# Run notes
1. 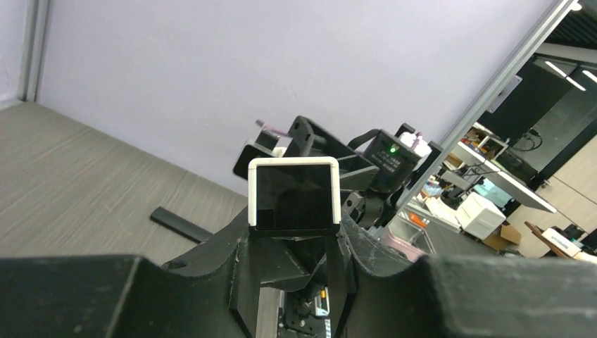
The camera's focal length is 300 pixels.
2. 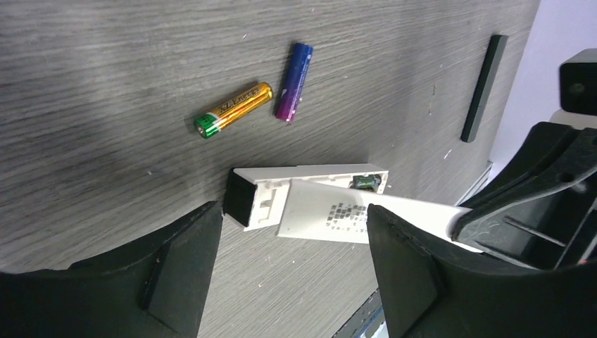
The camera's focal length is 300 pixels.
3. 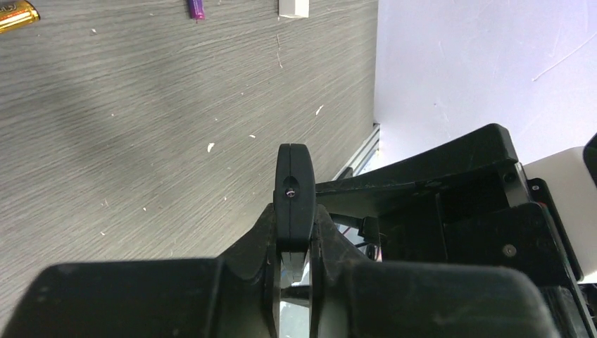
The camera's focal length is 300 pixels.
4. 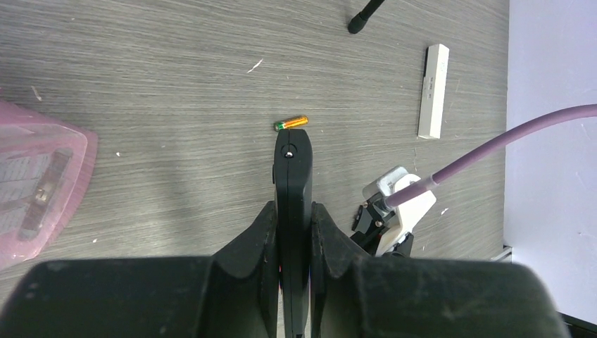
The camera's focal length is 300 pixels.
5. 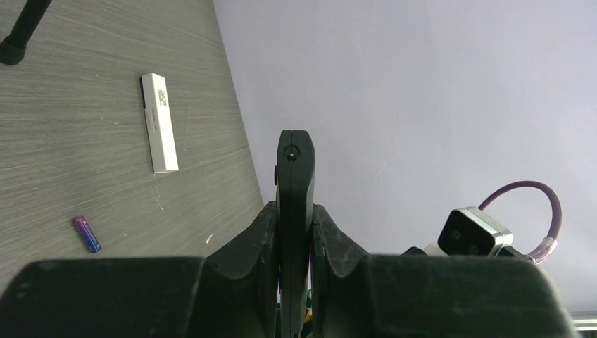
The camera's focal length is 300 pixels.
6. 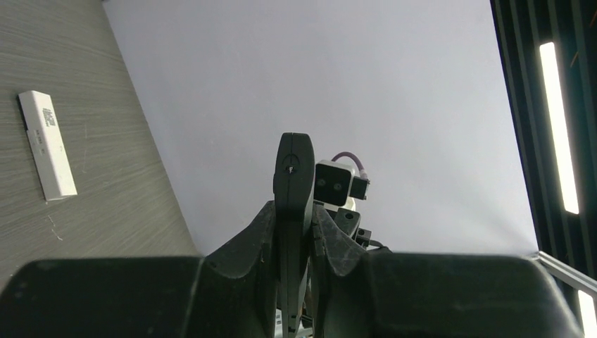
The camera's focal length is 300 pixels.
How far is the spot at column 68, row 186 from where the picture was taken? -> 42.4 cm.
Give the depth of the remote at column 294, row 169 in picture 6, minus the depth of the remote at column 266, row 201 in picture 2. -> -5.6 cm.
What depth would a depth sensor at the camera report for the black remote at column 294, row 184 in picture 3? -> 10.8 cm.
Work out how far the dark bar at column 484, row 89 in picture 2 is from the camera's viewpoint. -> 42.6 cm.
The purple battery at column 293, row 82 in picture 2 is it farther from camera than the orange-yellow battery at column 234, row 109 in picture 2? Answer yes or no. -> Yes.
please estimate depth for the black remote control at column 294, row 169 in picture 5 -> 10.7 cm.
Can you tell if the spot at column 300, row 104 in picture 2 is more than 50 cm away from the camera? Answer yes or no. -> No.
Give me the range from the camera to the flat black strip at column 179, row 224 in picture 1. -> 64.8 cm.
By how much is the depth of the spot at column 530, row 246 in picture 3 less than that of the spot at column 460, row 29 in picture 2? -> 18.5 cm.
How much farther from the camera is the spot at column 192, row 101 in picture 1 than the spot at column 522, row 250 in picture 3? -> 64.0 cm.
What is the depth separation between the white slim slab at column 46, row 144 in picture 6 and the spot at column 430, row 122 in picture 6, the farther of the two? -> 41.0 cm.
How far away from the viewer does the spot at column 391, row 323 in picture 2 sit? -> 11.0 cm.
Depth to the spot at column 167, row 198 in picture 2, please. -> 14.7 cm.
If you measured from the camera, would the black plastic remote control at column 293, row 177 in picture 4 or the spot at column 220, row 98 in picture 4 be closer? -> The black plastic remote control at column 293, row 177 in picture 4.
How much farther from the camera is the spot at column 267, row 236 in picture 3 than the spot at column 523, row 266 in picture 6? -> 6.3 cm.
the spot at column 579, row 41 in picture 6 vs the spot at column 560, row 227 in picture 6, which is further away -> The spot at column 560, row 227 in picture 6.
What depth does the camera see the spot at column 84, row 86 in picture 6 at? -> 56.1 cm.
